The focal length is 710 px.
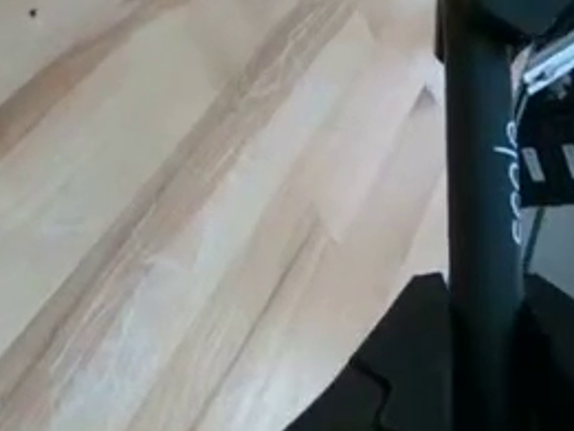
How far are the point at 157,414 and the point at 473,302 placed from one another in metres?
0.171

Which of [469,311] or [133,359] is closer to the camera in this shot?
[469,311]

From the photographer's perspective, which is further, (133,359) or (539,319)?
(133,359)

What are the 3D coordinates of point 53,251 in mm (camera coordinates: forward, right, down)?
(214, -63, 10)

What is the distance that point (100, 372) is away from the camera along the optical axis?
22.3 centimetres

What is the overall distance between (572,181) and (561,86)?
0.113 m

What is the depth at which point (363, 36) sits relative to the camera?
1.138ft

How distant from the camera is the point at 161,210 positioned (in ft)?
0.798

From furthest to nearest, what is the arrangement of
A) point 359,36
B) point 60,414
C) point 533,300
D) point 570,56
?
point 570,56
point 359,36
point 60,414
point 533,300

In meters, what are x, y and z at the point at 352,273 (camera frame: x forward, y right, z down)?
(0.328, 0.031, 0.026)

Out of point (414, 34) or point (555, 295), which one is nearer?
point (555, 295)

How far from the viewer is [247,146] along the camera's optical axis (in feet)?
0.909

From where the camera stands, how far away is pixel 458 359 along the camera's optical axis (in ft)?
0.268

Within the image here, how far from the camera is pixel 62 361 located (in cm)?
21.4

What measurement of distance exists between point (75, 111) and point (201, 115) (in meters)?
0.050

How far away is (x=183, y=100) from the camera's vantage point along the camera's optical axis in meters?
0.253

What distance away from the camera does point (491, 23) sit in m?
0.097

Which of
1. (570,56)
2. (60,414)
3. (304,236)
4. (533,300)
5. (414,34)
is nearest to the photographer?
(533,300)

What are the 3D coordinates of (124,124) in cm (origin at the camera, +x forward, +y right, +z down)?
(23.3, -4.9, -2.9)

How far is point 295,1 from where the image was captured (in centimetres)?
30.5

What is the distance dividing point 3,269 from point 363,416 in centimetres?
15.8

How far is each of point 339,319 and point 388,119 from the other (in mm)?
107

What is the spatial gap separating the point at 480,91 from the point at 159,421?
0.582ft
